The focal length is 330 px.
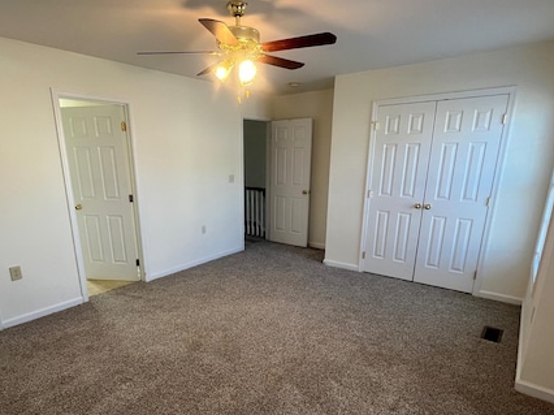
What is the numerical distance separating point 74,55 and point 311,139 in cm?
330

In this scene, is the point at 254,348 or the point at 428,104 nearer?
the point at 254,348

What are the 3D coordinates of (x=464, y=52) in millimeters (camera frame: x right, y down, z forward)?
(1739, -1414, 3526)

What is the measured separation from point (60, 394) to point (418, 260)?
3.76 m

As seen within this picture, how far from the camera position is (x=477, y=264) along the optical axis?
3676 mm

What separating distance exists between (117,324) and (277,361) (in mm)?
1536

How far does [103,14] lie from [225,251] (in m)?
3.33

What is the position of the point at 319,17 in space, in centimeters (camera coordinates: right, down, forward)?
(27, -129, 253)

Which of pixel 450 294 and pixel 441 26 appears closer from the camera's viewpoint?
pixel 441 26

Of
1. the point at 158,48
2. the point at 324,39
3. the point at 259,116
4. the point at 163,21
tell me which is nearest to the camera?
the point at 324,39

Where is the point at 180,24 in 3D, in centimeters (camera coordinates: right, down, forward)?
(-72, -130, 253)

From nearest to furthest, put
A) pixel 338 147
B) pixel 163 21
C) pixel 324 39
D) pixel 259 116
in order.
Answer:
pixel 324 39 < pixel 163 21 < pixel 338 147 < pixel 259 116

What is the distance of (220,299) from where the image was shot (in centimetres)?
339

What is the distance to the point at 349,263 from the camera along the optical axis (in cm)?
449

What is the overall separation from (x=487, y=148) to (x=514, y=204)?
1.99 ft

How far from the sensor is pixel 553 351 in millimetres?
2105

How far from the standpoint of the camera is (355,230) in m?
4.41

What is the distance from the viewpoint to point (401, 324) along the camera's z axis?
300 cm

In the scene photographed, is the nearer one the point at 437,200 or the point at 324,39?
the point at 324,39

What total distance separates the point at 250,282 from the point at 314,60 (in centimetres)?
248

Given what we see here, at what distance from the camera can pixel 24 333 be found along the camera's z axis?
2.57 meters

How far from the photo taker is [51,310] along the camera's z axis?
296cm

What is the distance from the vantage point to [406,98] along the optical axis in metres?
3.94
